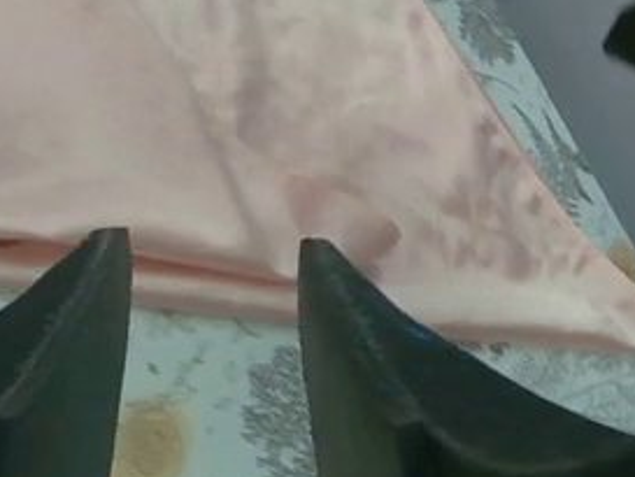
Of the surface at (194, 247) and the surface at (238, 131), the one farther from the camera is the surface at (238, 131).
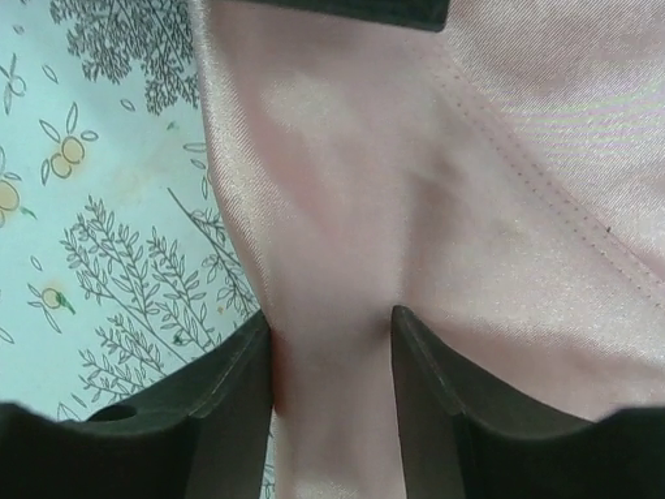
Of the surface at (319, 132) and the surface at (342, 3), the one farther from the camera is the surface at (319, 132).
